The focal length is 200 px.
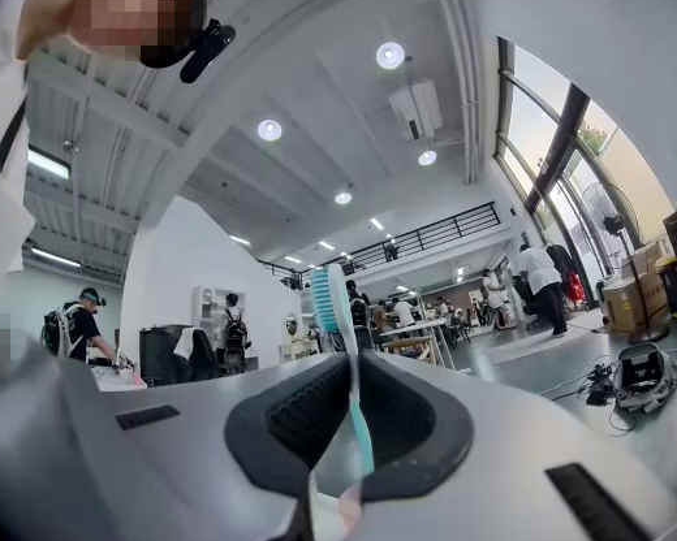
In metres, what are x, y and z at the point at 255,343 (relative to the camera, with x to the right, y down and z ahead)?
(-1.693, 1.508, 3.810)

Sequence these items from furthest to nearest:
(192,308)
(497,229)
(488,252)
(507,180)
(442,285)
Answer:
(442,285) > (488,252) > (497,229) > (507,180) > (192,308)

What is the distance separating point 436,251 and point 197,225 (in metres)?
5.852

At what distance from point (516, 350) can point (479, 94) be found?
15.652 ft

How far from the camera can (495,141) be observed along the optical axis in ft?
11.177

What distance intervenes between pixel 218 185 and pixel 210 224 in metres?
2.710

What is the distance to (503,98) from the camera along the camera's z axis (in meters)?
2.303

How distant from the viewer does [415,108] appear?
10.966 ft

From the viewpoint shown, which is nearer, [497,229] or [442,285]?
[497,229]

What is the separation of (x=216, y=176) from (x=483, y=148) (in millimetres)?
7604

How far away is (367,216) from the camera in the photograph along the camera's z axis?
6465 mm

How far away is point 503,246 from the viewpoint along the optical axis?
4.925 metres

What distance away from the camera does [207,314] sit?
3131 mm

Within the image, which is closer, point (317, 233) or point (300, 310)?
point (300, 310)

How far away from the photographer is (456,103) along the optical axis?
11.246ft

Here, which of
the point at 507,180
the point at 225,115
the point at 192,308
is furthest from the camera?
the point at 507,180

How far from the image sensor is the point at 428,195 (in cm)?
561.2

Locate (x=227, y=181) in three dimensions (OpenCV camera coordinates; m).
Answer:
(-3.506, -2.697, 5.365)

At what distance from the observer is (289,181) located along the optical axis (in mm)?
6097

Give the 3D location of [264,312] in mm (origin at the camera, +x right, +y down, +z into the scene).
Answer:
(-1642, 952, 4273)

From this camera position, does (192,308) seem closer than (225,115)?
No

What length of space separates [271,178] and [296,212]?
1.702m

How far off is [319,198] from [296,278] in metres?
3.152
